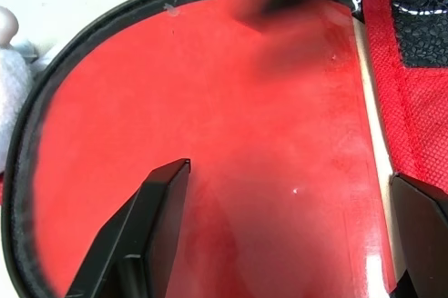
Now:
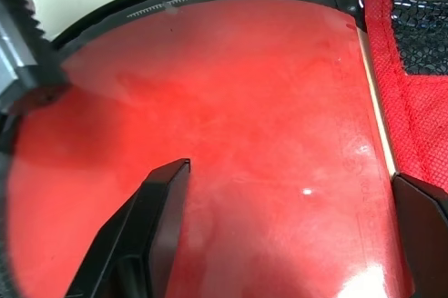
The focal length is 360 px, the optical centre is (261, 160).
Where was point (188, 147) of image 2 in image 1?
[188, 147]
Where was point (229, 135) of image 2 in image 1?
[227, 136]
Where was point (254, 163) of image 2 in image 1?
[251, 162]
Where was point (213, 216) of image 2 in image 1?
[213, 214]
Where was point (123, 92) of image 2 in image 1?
[127, 94]
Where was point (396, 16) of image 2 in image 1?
[397, 4]
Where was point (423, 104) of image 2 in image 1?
[420, 98]
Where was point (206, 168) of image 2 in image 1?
[206, 168]
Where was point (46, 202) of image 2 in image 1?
[63, 200]
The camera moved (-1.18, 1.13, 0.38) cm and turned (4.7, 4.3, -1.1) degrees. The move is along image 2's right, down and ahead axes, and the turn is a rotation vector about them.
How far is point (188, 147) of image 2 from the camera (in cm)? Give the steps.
In image 1: (188, 147)
Lens distortion: small
Without the rotation = (188, 147) rotated by (-4.7, -4.3, 1.1) degrees = (159, 175)
Parallax in x = 159 - 188 = -29 px
Pixels from centre = 159 - 261 = -102 px
Depth = (focal length * move right - pixels from centre * move ahead) / parallax = (360 * (-1.18) - (-102) * 0.38) / (-29) = (-424.8 - (-38.76)) / (-29) = -386.04 / (-29) = 13.3 cm
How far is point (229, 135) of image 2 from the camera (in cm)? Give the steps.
In image 1: (227, 136)
Lens distortion: small
Without the rotation = (227, 136) rotated by (-4.7, -4.3, 1.1) degrees = (200, 165)
Parallax in y = 165 - 135 = 30 px
Pixels from centre = 165 - 160 = 5 px
Depth = (focal length * move down - pixels from centre * move ahead) / parallax = (360 * 1.13 - 5 * 0.38) / 30 = (406.8 - 1.9) / 30 = 404.9 / 30 = 13.5 cm
